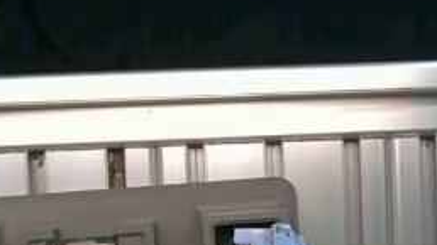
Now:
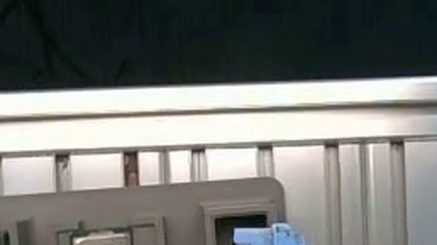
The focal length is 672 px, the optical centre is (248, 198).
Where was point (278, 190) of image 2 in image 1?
[289, 192]
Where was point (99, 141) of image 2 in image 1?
[79, 135]
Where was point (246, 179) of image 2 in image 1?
[251, 180]
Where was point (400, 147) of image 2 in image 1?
[431, 143]
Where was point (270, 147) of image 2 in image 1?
[279, 143]
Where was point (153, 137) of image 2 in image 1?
[142, 131]
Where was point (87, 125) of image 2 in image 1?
[66, 117]
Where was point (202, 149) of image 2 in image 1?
[199, 145]
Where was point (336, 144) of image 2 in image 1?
[356, 139]
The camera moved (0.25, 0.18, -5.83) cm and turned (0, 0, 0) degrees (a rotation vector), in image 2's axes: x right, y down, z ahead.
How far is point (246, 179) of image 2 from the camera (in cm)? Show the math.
Same point in image 1: (251, 180)
Lens distortion: small
Without the rotation = (251, 180) rotated by (0, 0, 0) degrees = (251, 180)
Parallax in x = 251 - 246 = 5 px, too small to triangulate
Estimated depth ≈ 39.8 cm
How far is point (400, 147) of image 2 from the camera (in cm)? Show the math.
Same point in image 1: (431, 143)
Lens distortion: small
Without the rotation = (431, 143) rotated by (0, 0, 0) degrees = (431, 143)
Parallax in x = 431 - 400 = 31 px
Pixels from centre = 431 - 248 = 183 px
Depth = (focal length · move right - pixels from centre · move ahead) / parallax = (672 · 0.25 - 183 · (-5.83)) / 31 = (168 - (-1066.89)) / 31 = 1234.89 / 31 = 39.8 cm
